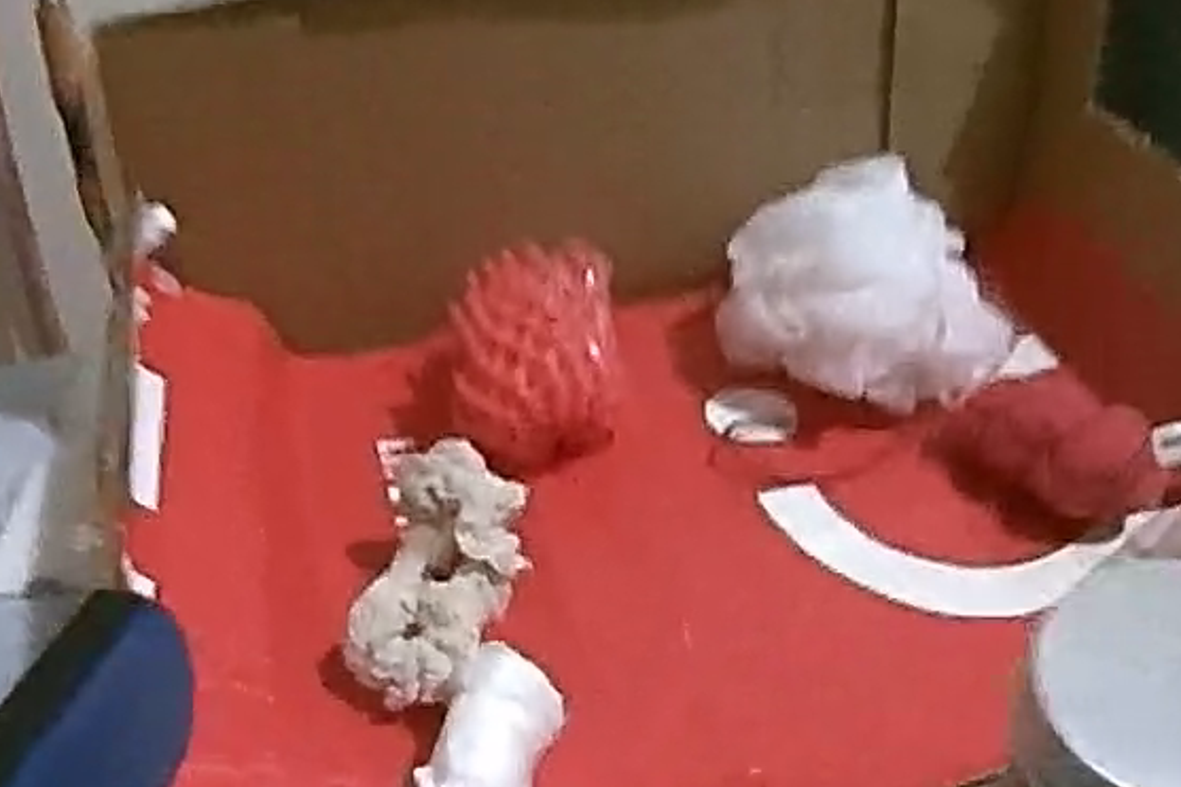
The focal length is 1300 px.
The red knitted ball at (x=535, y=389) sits 38 centimeters from the camera.
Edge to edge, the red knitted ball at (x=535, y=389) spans 5 centimeters.
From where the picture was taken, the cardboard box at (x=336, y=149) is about 43 centimeters away.
